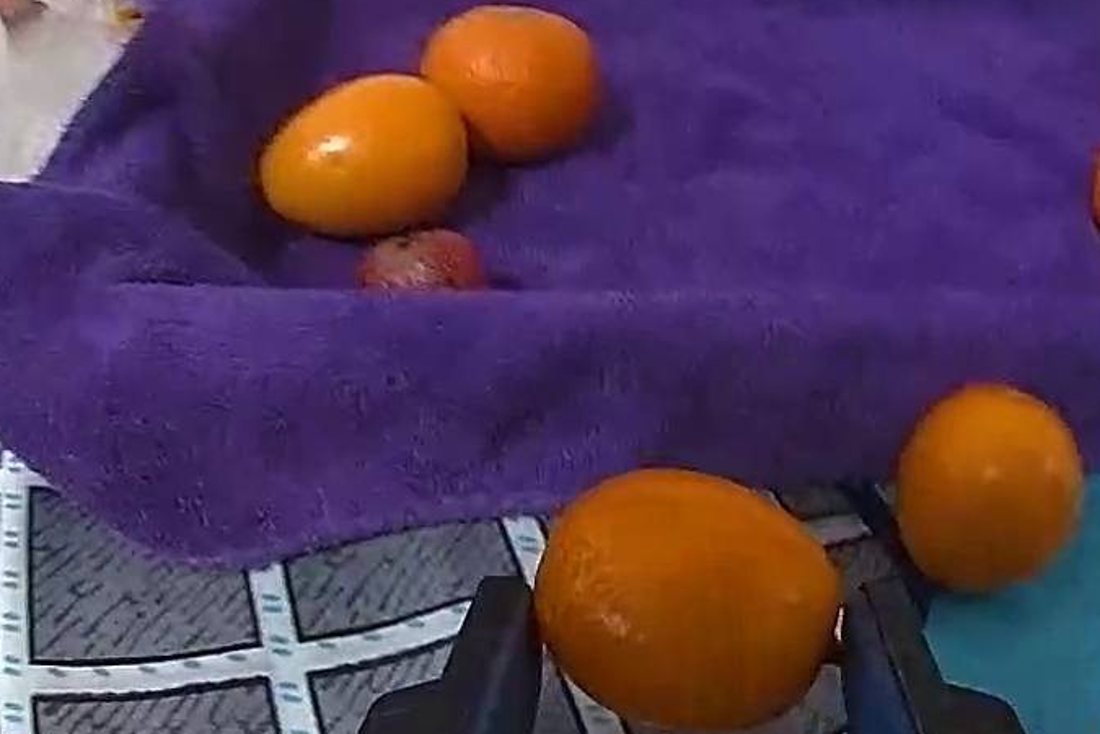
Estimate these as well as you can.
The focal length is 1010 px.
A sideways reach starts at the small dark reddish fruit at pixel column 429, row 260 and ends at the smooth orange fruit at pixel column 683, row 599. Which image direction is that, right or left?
Right.

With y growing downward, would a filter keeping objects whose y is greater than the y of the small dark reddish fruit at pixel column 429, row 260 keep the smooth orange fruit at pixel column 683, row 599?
Yes.

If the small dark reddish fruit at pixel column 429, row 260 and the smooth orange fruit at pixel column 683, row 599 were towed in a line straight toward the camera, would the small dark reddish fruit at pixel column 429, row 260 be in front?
No.

